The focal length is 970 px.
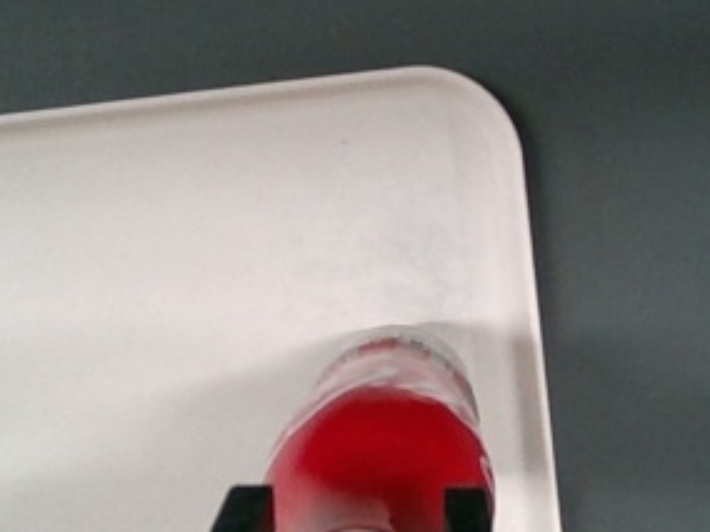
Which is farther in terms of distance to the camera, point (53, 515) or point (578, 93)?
point (53, 515)

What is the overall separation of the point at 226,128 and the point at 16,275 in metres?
0.092

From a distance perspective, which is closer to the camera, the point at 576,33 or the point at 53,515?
the point at 576,33

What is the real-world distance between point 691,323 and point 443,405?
0.154 metres

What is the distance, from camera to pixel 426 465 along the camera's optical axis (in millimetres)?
193

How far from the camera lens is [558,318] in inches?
13.20

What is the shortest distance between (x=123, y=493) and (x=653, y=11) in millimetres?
252

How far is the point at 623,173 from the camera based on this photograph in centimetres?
32.8

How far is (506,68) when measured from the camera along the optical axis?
328 mm

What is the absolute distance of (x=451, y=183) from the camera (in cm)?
33.2

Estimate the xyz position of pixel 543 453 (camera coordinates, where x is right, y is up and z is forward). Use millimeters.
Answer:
(66, -65, 338)

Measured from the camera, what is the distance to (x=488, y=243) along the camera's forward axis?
33.3cm

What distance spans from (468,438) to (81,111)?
0.198 metres

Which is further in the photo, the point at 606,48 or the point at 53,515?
the point at 53,515

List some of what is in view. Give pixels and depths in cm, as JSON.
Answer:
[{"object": "small red coke bottle", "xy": [373, 485], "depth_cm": 18.6}]

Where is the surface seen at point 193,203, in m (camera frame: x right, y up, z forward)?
(-0.056, 0.022, 0.340)

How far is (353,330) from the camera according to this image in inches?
13.40

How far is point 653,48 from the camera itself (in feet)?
1.059
